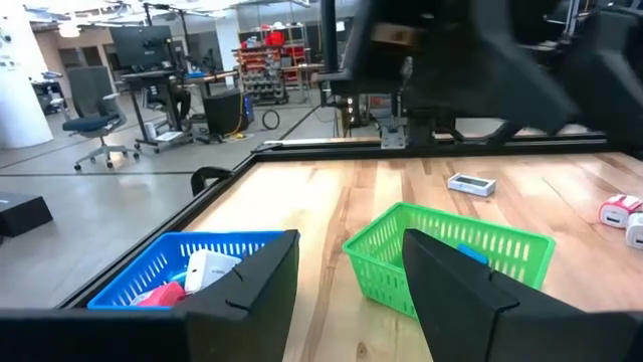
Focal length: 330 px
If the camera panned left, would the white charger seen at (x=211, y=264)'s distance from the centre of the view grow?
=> no
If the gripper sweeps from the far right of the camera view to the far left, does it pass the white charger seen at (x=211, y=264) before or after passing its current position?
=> after
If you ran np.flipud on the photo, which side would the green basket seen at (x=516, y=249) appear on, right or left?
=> right
